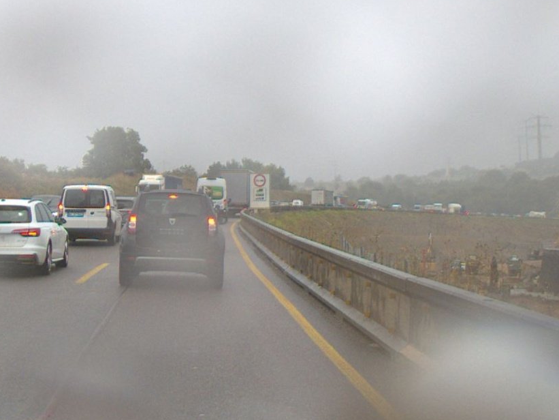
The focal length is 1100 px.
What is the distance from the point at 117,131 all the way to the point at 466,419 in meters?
11.1

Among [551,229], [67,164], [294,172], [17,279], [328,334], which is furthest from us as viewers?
[294,172]

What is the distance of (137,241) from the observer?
17927mm

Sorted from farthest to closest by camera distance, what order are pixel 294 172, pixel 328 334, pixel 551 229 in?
pixel 294 172 → pixel 328 334 → pixel 551 229

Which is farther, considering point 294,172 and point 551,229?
point 294,172

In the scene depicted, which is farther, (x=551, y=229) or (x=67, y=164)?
(x=67, y=164)

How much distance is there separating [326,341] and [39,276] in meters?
9.37

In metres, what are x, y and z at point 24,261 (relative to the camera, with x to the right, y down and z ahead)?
(-4.65, 0.90, 19.79)

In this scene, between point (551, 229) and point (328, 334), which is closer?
point (551, 229)

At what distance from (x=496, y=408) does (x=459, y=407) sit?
82cm

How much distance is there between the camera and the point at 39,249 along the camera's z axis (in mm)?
19884

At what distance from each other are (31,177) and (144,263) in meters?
3.28

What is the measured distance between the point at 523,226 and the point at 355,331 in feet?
18.4

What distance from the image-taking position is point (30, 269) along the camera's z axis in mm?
19872

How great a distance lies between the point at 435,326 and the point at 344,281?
5329 millimetres

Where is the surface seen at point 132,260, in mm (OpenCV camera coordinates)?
(-2419, 798, 17949)

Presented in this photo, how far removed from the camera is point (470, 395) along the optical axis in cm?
824

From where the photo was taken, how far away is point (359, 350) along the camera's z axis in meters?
11.6

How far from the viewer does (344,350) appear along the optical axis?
1272 centimetres

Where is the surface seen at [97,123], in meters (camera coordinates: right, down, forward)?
(-2.99, -1.35, 17.85)

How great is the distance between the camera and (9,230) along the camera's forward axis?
19.8 m

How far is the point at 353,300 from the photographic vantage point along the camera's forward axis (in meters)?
14.4

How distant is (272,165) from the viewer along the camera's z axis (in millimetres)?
64629
